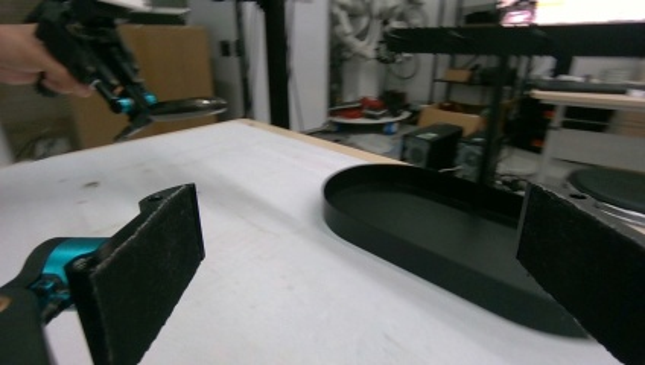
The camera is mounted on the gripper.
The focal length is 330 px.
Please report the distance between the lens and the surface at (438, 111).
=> Looks like 2.592 metres.
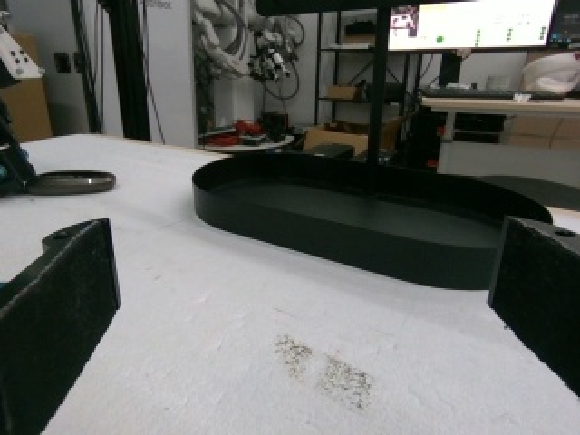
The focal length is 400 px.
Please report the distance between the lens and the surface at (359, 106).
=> Looks like 3.210 metres.
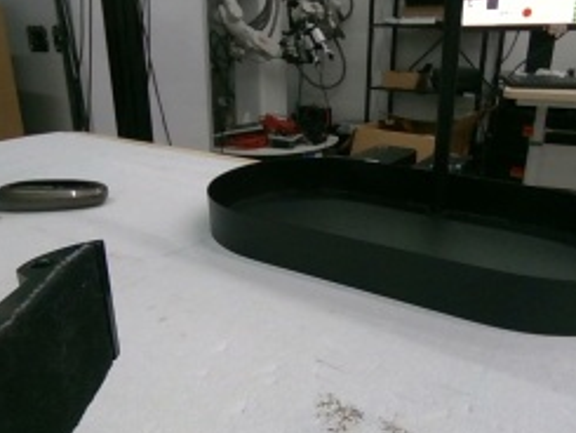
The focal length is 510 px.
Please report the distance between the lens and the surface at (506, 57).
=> Looks like 2.963 metres.
